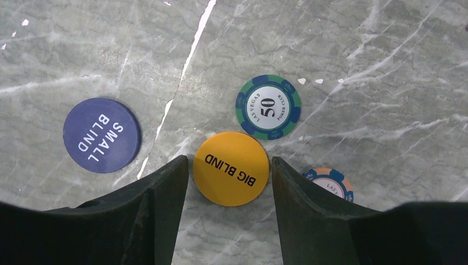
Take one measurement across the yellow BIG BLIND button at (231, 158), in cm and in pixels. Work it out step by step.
True size ≈ 4.7 cm
Endpoints: (231, 132), (231, 205)
Apparent size = 205 - 132 = 73 px
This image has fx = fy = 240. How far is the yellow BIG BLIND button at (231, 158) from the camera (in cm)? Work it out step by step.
Depth = focal length * true size / apparent size = 240 * 4.7 / 73 = 15.5 cm
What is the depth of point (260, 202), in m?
0.156
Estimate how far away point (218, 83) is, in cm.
14.8
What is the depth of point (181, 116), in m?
0.151
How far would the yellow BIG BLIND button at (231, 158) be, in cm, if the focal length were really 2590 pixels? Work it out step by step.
Depth = focal length * true size / apparent size = 2590 * 4.7 / 73 = 166.8 cm
